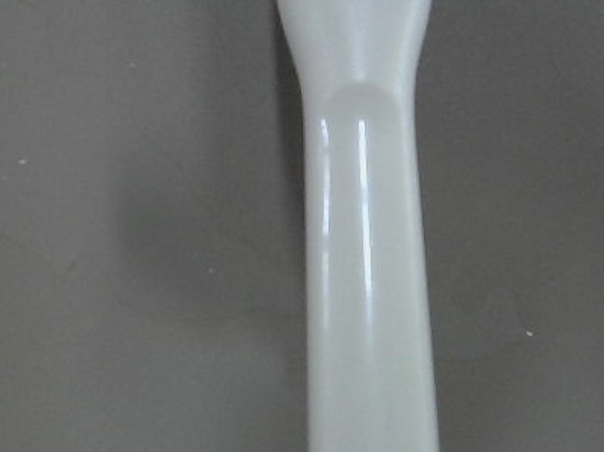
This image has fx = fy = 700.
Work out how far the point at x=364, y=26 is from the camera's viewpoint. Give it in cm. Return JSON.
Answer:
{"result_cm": 13.9}
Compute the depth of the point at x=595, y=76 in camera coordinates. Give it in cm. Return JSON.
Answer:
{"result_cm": 21.6}
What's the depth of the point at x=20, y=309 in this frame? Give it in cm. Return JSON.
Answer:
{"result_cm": 23.4}
